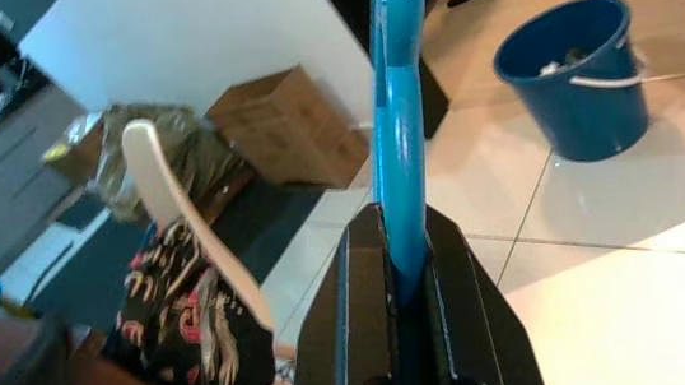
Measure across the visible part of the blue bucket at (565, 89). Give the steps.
True size ≈ 22.8 cm
Edge pixels: (529, 108), (633, 56)
Apparent size = √((633 − 529)² + (108 − 56)²) = 116 px
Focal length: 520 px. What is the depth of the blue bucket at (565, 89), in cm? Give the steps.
Distance from the camera = focal length × true size / apparent size = 520 × 22.8 / 116 = 102.2 cm
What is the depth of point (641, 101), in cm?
109.4
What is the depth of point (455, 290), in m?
0.076
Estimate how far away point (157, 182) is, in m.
0.701
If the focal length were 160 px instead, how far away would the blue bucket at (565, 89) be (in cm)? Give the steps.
Distance from the camera = focal length × true size / apparent size = 160 × 22.8 / 116 = 31.4 cm
